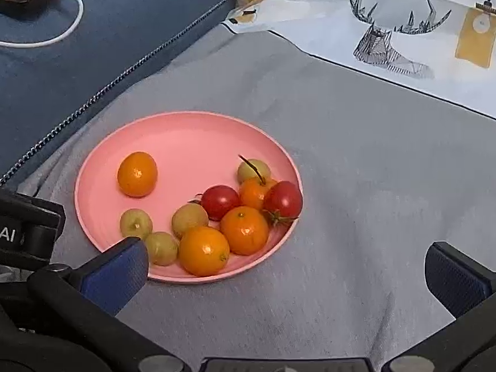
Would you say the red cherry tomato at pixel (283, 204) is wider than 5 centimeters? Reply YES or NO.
NO
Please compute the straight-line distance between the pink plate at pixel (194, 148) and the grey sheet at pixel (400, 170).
About 21 centimeters.
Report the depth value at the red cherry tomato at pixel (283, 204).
The red cherry tomato at pixel (283, 204) sits about 33 centimeters away.
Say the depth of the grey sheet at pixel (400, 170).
Depth: 44 centimeters.
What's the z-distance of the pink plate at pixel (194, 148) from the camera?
I'd estimate 42 centimeters.
